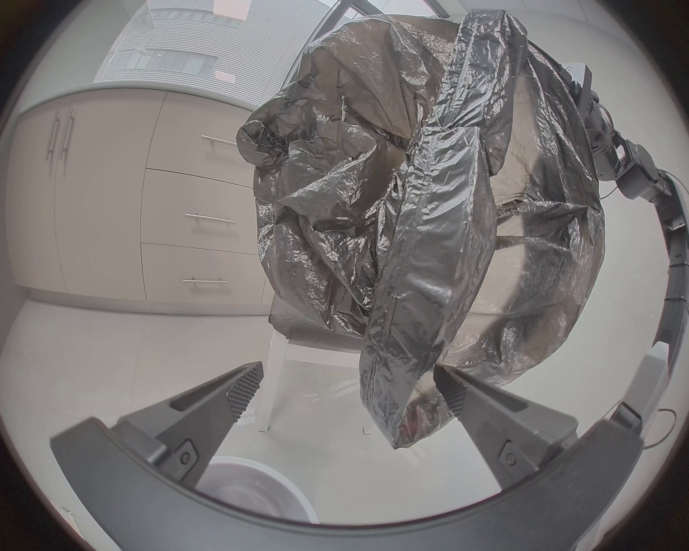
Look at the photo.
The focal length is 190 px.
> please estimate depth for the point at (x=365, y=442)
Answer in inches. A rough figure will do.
19 in.
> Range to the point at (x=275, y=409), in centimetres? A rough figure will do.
48 cm.
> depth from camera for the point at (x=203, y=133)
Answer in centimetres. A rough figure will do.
35 cm.
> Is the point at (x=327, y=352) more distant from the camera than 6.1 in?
Yes.
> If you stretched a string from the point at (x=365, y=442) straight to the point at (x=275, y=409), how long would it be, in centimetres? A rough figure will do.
31 cm.
